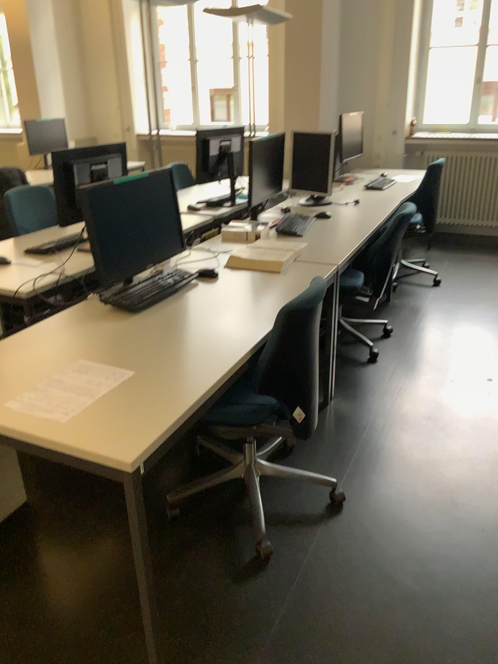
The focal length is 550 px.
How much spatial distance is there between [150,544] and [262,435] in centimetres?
56

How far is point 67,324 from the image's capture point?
2041 millimetres

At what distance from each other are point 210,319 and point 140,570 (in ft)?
3.01

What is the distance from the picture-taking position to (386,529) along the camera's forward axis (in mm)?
2025

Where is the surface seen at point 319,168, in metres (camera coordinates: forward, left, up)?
(3.94, -0.51, 1.11)

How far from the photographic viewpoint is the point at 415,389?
2.99 metres

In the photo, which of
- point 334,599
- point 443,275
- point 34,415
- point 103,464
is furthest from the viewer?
point 443,275

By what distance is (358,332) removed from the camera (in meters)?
3.60

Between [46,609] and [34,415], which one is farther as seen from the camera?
[46,609]

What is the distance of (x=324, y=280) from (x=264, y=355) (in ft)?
2.39

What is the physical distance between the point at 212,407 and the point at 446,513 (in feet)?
3.20

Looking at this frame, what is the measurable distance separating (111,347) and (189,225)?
6.42ft

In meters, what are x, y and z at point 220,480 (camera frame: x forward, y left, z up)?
(2.13, 0.11, -0.60)

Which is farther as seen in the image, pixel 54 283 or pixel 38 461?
pixel 54 283

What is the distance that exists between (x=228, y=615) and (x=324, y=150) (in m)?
3.15

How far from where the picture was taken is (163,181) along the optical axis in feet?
7.42

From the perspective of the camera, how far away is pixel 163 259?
2330 mm

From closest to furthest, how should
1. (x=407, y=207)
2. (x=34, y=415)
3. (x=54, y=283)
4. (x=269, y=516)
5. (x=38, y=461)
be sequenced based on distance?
(x=34, y=415), (x=269, y=516), (x=38, y=461), (x=54, y=283), (x=407, y=207)

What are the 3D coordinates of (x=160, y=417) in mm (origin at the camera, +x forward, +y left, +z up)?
(1421, 224, -239)

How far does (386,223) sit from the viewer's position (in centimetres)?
344

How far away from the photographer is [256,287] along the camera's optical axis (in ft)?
7.79

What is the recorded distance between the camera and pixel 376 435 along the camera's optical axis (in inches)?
102

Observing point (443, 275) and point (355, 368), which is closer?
point (355, 368)
